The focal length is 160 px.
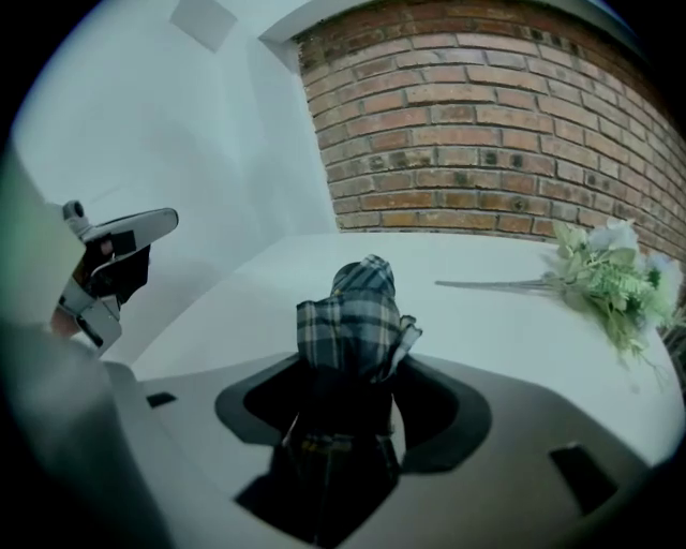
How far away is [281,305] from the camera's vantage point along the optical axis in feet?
0.689

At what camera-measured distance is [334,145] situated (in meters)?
0.445

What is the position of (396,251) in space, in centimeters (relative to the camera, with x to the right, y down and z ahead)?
(8.3, -3.8, 26.6)

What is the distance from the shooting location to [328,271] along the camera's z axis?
0.834 ft

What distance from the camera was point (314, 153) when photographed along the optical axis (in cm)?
47.1

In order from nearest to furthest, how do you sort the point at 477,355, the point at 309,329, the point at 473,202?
the point at 309,329 → the point at 477,355 → the point at 473,202

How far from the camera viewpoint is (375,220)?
545mm

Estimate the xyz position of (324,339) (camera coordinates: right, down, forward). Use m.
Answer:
(-0.011, 0.033, 0.077)

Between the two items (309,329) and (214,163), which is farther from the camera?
(214,163)

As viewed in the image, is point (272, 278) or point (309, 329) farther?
point (272, 278)

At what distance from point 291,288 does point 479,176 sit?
543mm

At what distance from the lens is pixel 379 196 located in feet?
1.608

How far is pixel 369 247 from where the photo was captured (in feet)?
0.979

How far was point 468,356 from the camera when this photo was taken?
104 mm

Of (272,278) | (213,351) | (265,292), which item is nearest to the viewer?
(213,351)

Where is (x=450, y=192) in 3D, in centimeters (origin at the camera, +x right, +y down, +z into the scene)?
(29.9, -23.5, 39.1)

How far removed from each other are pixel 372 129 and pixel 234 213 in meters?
0.485

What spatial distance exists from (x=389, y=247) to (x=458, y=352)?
8.11 inches

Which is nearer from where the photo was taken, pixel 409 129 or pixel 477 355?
pixel 477 355

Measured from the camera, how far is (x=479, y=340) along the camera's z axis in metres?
0.111

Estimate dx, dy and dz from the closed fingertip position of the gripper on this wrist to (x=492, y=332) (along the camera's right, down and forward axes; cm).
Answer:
(13.8, 0.0, 0.5)

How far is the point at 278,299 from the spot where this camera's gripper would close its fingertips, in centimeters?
14.8

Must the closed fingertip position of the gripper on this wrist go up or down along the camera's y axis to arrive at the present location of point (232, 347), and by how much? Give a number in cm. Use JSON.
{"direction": "down", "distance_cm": 3.6}

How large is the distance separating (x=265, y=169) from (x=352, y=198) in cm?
29.3

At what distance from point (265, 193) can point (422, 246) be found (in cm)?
44.2

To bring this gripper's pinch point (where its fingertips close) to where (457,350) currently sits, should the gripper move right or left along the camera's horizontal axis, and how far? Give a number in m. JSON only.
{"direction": "right", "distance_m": 0.098}

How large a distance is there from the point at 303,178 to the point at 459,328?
21.32 inches
